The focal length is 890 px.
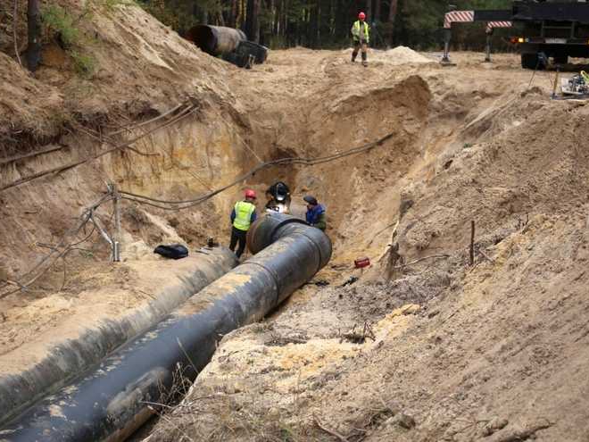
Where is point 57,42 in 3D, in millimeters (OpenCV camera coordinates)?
(-4567, -3443, 16963)

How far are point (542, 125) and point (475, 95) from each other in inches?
206

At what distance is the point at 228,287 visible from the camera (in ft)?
38.7

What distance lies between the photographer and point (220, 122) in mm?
18919

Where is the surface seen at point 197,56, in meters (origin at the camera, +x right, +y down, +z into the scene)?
(-2.21, -3.75, 20.21)

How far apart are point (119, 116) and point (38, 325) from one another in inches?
266

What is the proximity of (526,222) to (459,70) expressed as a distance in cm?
1138

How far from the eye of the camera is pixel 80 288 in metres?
11.8

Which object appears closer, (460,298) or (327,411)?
(327,411)

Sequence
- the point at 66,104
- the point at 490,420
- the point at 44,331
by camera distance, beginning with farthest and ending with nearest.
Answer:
1. the point at 66,104
2. the point at 44,331
3. the point at 490,420

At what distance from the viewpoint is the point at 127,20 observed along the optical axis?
63.0ft

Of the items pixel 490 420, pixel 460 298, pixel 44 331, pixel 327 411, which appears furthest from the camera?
pixel 44 331

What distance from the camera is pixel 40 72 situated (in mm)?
16578

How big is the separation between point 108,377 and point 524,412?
5087mm

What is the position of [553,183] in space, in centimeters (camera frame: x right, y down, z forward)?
(348, -50, 1210)

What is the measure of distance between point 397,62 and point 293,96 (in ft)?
11.1

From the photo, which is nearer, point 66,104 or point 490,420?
point 490,420

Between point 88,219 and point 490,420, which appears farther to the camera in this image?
point 88,219

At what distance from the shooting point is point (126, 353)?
9.63 m

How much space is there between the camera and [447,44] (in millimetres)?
22621

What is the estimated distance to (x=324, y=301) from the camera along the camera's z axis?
35.3ft

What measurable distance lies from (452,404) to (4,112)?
10459mm

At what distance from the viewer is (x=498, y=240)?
9727mm
